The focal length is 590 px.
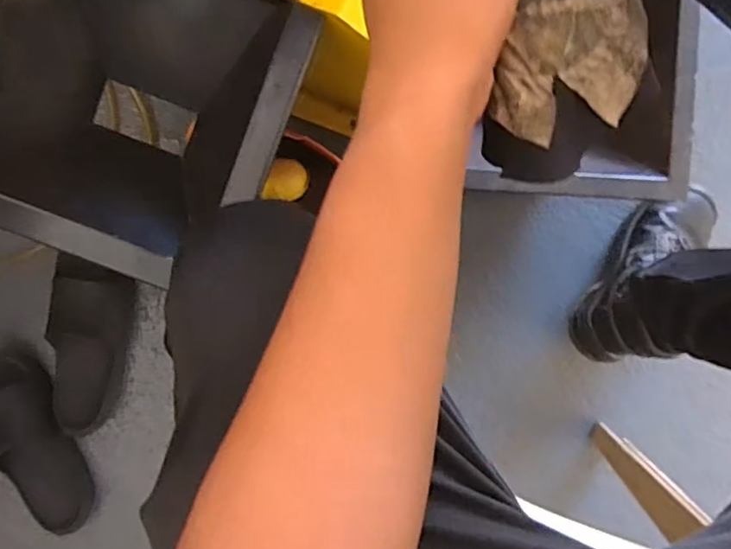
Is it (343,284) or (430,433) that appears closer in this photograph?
(343,284)

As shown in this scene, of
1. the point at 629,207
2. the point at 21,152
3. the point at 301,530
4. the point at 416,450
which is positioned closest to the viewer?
the point at 301,530

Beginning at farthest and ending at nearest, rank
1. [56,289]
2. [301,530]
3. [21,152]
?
[56,289] > [21,152] > [301,530]

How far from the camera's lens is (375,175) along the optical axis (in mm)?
218

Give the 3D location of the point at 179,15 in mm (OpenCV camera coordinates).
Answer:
(-187, -261, 564)

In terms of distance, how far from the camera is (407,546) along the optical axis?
10.19 inches

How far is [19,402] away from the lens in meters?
0.800

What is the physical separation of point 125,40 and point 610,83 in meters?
0.466

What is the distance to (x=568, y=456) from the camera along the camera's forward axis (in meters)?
0.901

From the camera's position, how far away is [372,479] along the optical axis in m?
0.229

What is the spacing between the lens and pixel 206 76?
597mm

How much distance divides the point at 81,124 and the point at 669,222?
75.7cm

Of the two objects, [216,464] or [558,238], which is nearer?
[216,464]

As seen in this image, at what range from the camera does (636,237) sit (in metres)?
0.850

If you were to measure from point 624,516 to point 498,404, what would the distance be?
0.220m

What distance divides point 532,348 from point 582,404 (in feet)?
0.380

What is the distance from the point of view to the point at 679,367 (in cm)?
90.1

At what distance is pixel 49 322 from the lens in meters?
0.806

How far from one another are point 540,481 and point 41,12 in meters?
0.845

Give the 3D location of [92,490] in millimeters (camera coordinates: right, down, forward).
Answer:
(-398, 312, 869)

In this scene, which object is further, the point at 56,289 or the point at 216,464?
the point at 56,289

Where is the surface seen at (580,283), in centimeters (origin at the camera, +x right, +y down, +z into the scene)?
(31.9, 1.0, 90.1)

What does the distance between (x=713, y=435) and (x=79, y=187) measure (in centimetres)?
88.9
